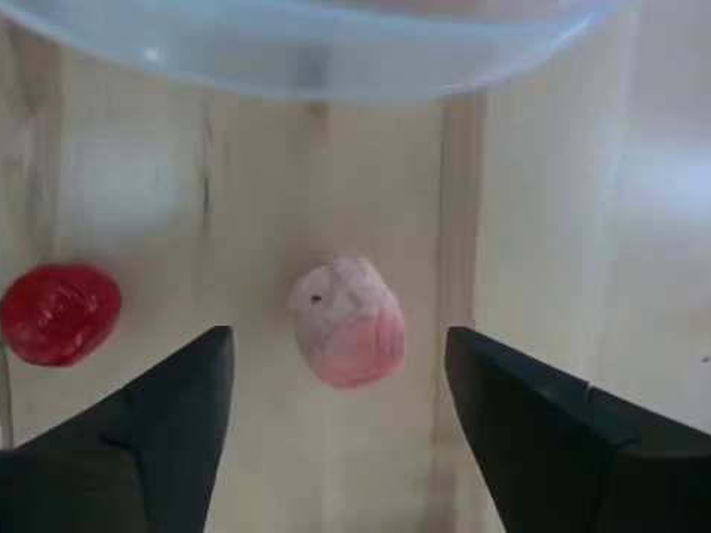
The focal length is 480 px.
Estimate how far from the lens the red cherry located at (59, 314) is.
about 4.0 inches

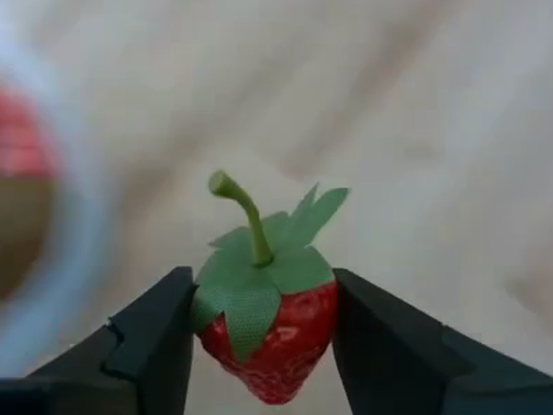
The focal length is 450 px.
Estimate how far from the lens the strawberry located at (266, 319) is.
about 3.4 inches

